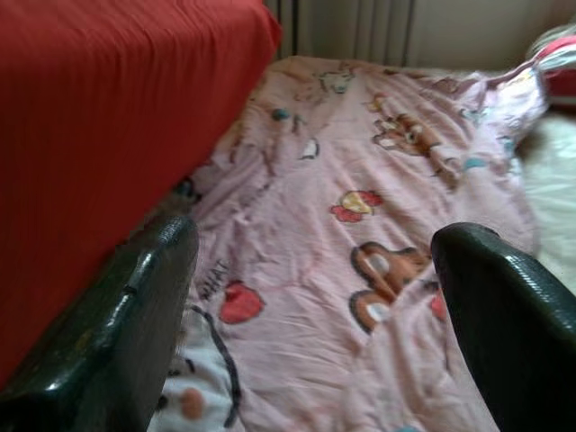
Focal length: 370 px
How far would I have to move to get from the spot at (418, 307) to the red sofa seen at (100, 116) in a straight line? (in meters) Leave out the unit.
0.401

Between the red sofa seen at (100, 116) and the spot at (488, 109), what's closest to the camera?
red sofa seen at (100, 116)

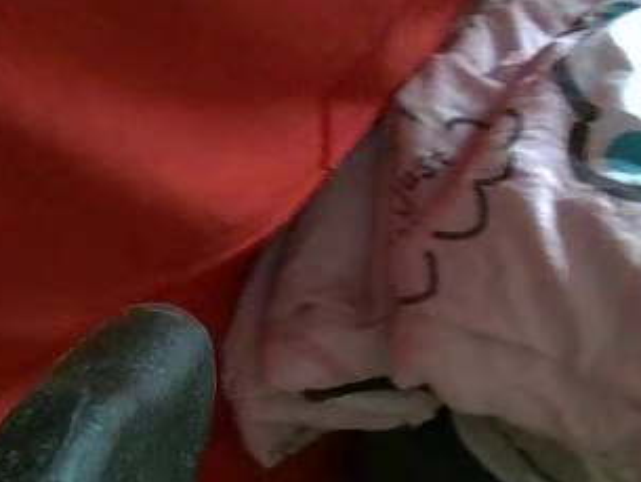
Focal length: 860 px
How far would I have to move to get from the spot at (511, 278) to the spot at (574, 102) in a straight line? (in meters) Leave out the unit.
0.097

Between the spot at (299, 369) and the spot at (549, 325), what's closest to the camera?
spot at (549, 325)

